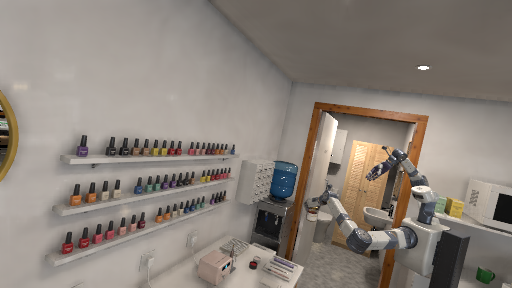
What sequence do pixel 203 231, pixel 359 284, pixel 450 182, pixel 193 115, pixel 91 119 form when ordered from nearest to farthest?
pixel 91 119 → pixel 193 115 → pixel 203 231 → pixel 450 182 → pixel 359 284

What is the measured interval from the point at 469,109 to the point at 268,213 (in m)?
1.97

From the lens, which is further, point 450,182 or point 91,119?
point 450,182

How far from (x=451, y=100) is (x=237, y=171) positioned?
1913 millimetres

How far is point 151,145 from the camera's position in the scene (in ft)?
3.61

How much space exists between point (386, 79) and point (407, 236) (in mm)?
1225

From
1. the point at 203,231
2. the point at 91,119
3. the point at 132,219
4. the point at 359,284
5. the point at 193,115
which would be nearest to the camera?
the point at 91,119

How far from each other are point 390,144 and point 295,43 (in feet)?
10.75

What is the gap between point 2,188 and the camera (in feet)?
2.19

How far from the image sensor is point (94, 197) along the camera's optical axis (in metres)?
0.87

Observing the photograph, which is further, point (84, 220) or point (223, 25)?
point (223, 25)

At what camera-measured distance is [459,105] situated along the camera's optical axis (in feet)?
6.62

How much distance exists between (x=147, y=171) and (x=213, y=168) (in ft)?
1.75

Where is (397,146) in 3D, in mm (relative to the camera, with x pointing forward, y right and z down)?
(4017, 2373, 42)

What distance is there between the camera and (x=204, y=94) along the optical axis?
1.36m

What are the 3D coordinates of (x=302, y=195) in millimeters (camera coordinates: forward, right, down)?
(2564, 498, 551)

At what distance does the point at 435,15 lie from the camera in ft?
3.25

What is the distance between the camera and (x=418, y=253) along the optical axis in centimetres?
133.6

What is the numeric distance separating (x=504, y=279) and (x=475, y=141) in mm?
1090

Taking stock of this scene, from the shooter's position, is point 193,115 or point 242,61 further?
point 242,61

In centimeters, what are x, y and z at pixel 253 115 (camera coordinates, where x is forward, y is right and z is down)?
(196.4, -2.1, -23.4)

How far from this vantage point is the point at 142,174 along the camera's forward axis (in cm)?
108.7

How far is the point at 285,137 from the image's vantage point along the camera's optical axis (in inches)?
104.38
